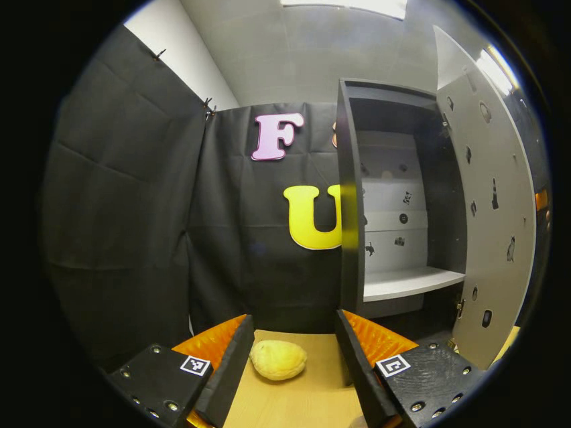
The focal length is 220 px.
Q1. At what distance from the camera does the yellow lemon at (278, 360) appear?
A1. ~47.9 cm

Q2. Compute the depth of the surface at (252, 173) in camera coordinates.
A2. ~104.1 cm

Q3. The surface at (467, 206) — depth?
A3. ~45.6 cm

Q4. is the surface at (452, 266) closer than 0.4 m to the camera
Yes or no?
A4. no

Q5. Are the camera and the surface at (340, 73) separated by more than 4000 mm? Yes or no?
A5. no

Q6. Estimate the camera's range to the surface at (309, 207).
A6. ~92.8 cm

